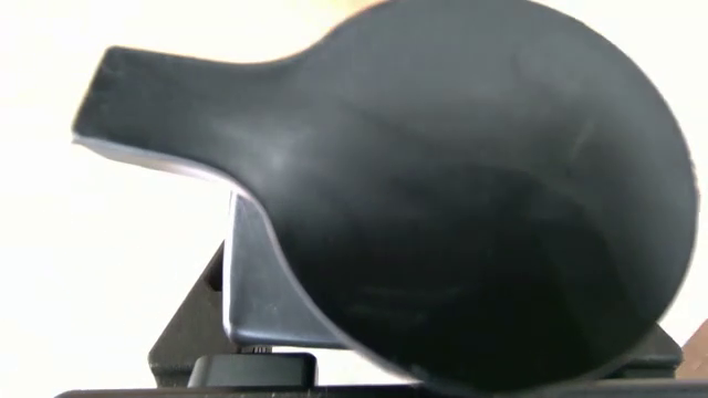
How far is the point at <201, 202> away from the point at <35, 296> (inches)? Somewhere around 4.1 in.
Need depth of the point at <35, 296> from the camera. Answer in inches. Its depth is about 7.9 in.
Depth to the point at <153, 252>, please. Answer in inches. The camera is 8.0 in from the point at <153, 252>.
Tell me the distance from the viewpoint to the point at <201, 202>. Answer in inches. 8.3 in or so.
